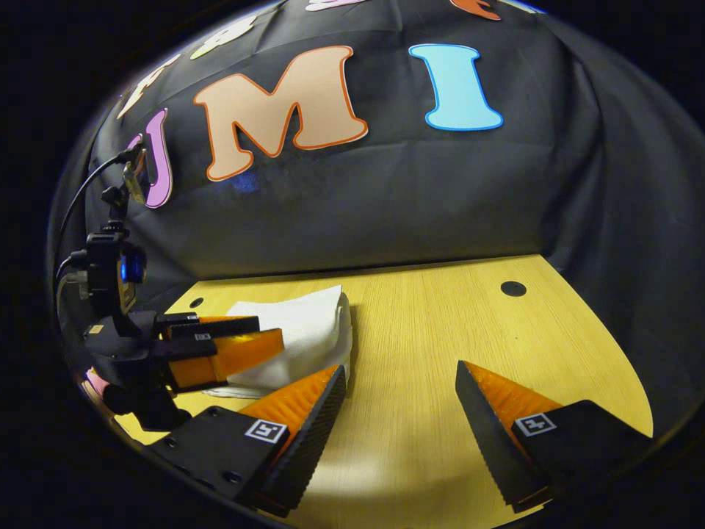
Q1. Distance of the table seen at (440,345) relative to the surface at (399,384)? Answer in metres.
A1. 0.102 metres.

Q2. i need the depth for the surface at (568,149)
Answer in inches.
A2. 10.9 inches.

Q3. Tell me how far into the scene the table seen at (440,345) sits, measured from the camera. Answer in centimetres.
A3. 33.9 centimetres.

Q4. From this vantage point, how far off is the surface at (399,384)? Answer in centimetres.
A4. 29.3 centimetres.

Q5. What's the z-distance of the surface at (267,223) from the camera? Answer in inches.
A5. 21.4 inches.

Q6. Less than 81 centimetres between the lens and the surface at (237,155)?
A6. Yes.

